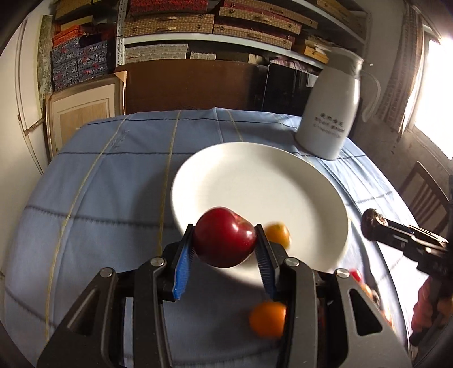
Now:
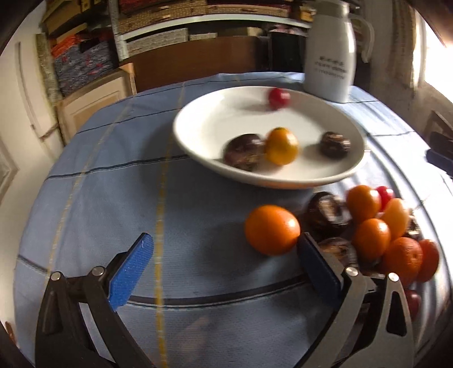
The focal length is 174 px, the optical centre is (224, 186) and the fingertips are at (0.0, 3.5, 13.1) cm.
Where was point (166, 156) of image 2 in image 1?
[159, 222]
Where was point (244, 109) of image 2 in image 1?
[240, 173]
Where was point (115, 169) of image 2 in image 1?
[105, 225]
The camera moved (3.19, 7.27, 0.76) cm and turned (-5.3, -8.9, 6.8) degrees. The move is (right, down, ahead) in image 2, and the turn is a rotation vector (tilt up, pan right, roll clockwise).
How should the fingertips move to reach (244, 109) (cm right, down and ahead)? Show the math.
Match in image 1: (240, 173)
Lens distortion: too large to triangulate
Depth ≈ 27.5 cm
Right of the camera ≈ 3.5 cm
Down from the camera ≈ -13.0 cm
Offset = (right, down, depth) − fingertips = (3.5, -13.0, 27.5) − (0.0, 3.5, 13.1) = (3.5, -16.5, 14.4) cm
Is that point where the fingertips would close? no
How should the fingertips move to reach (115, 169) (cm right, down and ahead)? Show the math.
Match in image 1: (105, 225)
Lens distortion: too large to triangulate
Depth ≈ 20.8 cm
Right of the camera ≈ -15.2 cm
Down from the camera ≈ -2.3 cm
Offset = (right, down, depth) − fingertips = (-15.2, -2.3, 20.8) − (0.0, 3.5, 13.1) = (-15.2, -5.8, 7.7) cm
Is that point where the fingertips would close? no
